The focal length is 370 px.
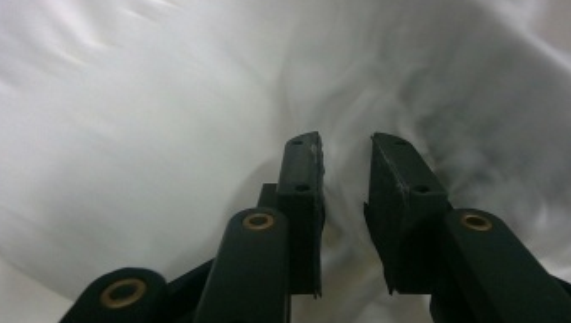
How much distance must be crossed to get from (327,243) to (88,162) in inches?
4.19

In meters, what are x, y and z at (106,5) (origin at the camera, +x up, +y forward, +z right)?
(0.082, 0.197, -0.094)

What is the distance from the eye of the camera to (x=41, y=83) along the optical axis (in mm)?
177

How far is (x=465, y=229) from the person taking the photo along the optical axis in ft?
0.227

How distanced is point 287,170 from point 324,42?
4.67 inches

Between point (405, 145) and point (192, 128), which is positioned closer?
point (405, 145)

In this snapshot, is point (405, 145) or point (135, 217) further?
point (135, 217)

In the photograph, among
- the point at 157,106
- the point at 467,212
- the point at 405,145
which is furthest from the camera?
the point at 157,106

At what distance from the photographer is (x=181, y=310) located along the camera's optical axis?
67 mm

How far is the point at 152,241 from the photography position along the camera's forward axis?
14.8 cm

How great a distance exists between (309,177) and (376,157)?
29mm

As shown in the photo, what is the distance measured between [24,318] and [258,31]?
6.32 inches

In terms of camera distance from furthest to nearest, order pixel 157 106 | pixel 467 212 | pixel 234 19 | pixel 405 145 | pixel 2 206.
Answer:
pixel 234 19, pixel 157 106, pixel 2 206, pixel 405 145, pixel 467 212

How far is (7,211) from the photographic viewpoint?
0.148 metres

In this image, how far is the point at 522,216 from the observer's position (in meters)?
0.133

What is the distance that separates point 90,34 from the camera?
7.49 inches

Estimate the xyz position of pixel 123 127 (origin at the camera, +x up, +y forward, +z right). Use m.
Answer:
(0.016, 0.168, -0.072)

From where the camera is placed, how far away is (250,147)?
16.9cm

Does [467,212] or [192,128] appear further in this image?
[192,128]

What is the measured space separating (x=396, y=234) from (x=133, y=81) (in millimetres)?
150

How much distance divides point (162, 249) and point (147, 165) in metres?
0.038

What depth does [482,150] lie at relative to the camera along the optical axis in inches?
5.80

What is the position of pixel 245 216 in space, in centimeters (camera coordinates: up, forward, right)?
(-1.1, 7.6, -0.8)
